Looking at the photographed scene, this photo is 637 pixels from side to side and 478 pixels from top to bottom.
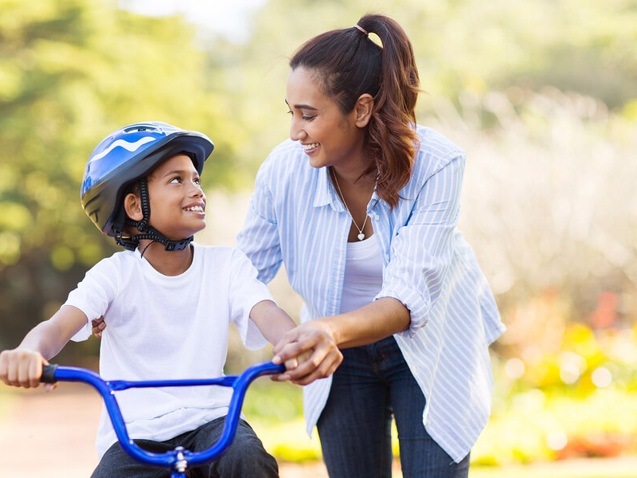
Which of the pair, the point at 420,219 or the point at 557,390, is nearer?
the point at 420,219

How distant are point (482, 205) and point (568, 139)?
4.96ft

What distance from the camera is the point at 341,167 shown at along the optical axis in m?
3.09

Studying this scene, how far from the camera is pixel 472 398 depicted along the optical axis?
10.2 feet

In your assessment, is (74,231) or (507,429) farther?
(74,231)

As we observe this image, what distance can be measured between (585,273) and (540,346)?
1.61 meters

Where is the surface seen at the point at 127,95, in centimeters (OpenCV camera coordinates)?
(-348, -262, 1452)

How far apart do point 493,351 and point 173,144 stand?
6798 mm

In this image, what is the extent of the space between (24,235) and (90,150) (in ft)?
7.34

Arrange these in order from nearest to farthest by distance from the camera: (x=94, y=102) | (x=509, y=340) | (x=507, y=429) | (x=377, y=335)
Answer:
(x=377, y=335)
(x=507, y=429)
(x=509, y=340)
(x=94, y=102)

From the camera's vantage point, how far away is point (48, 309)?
17.2 metres

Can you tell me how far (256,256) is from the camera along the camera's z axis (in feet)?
10.7

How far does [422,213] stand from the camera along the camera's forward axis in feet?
9.42

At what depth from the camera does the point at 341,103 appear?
9.52ft

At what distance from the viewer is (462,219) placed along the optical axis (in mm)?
9472

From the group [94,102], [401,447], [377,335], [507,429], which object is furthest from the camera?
[94,102]

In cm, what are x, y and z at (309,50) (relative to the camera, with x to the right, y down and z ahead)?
(-3, -69, 293)

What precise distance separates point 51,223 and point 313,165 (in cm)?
1312

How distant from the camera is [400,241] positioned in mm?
2845

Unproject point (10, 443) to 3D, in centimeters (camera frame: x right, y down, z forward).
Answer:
(-334, 222, 863)

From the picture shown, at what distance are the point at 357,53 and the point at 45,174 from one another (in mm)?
12725

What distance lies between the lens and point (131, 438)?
2.53 meters

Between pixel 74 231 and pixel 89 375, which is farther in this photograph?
pixel 74 231
